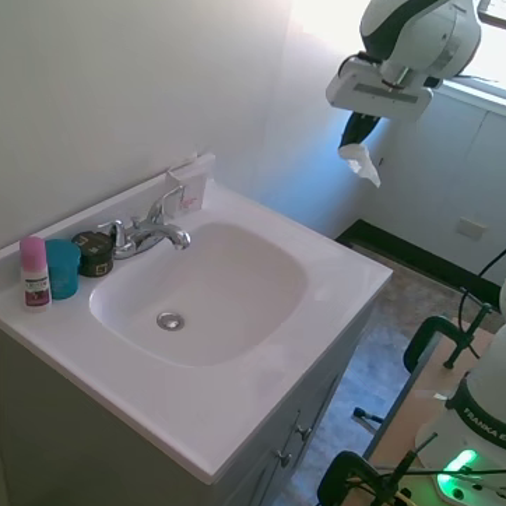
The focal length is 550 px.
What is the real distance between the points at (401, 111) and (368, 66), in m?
0.123
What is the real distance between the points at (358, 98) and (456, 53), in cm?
19.4
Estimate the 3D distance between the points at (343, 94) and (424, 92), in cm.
15.3
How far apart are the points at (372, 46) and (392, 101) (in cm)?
20.7
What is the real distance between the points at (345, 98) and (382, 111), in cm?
8.6
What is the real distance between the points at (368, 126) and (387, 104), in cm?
5.4
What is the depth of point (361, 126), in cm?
104.2
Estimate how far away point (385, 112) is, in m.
1.016
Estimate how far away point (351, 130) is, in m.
1.051
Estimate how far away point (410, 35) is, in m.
0.790
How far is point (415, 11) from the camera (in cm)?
74.3
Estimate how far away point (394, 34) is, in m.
0.787
